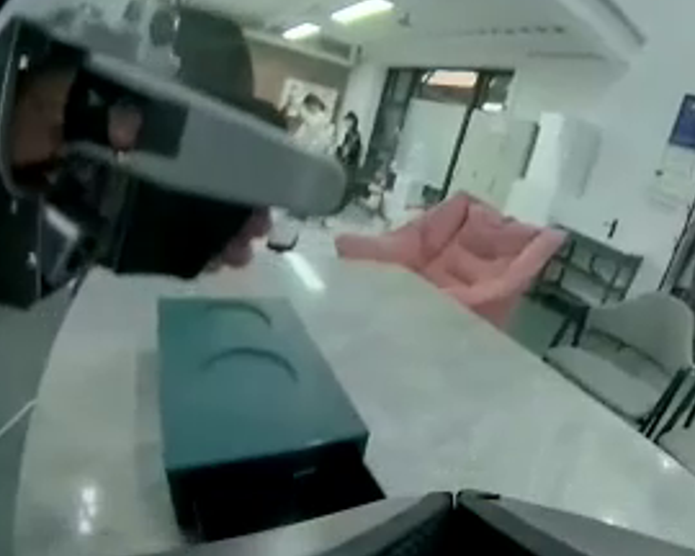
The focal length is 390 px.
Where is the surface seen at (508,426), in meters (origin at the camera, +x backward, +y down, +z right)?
(-0.430, 0.185, 0.191)

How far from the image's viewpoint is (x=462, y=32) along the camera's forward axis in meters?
4.13

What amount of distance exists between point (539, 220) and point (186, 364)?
3309mm

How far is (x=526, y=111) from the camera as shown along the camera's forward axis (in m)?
3.61

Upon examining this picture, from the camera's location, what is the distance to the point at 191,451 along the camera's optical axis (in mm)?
257

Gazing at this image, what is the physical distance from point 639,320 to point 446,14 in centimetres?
393.9

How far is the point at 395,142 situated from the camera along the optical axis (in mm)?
5697

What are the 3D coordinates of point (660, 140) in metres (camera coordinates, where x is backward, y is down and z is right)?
(-2.388, -1.183, 2.430)

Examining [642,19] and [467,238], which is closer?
[467,238]

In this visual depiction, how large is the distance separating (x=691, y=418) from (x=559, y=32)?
3.64 m

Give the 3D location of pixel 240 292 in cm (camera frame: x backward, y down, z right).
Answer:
(-63.0, 2.1, -16.9)

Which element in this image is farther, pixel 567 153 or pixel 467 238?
pixel 567 153

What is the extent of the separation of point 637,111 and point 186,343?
364.5cm

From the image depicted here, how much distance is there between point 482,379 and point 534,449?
0.452 ft

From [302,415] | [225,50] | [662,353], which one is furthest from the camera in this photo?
[662,353]

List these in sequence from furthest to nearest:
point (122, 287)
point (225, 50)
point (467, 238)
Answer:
point (467, 238) → point (225, 50) → point (122, 287)

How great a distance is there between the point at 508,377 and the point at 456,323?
0.17 meters

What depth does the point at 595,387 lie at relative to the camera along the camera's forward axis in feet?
3.74

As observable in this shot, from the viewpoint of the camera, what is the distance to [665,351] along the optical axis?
1.15m

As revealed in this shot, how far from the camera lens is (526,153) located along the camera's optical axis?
3.25 m

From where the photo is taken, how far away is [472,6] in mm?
3287

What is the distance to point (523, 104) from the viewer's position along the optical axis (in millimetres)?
3641

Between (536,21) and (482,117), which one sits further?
(482,117)
